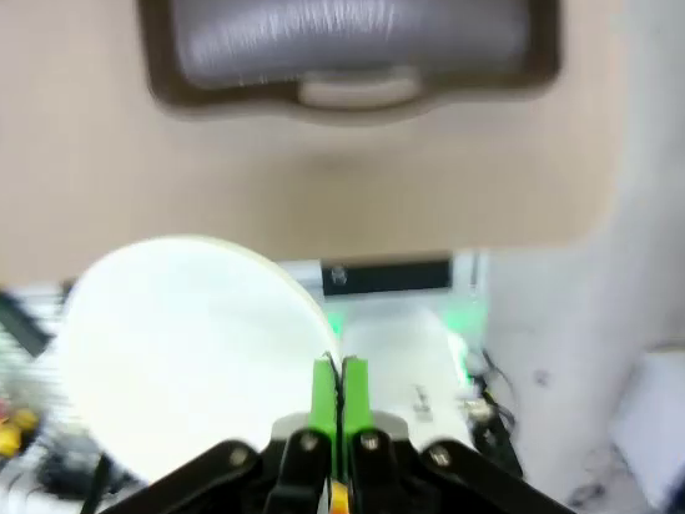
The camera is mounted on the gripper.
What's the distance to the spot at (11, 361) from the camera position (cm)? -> about 57.7 centimetres
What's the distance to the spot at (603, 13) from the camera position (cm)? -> about 27.5 centimetres
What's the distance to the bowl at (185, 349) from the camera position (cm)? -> about 16.7 centimetres
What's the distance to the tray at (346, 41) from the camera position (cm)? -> about 28.7 centimetres
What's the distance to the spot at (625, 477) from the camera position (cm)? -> about 199.5 centimetres
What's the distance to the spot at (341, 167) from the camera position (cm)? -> about 32.8 centimetres
